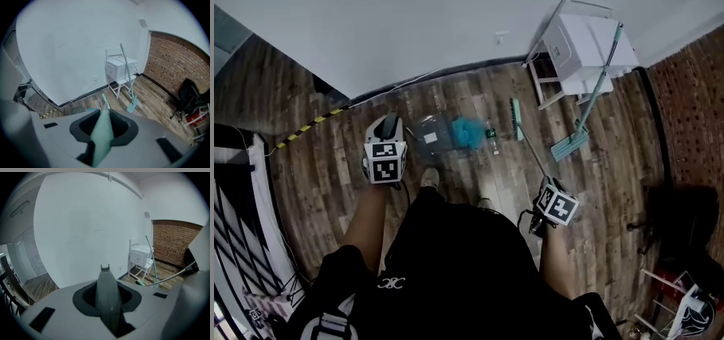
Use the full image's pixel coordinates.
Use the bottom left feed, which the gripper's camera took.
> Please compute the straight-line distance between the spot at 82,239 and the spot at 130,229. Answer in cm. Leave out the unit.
84
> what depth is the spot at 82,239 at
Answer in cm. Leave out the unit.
48
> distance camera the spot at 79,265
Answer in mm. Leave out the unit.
523
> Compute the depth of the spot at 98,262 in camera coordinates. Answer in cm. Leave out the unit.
65
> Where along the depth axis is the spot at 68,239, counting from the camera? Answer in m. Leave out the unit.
0.41
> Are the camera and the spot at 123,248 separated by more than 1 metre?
No
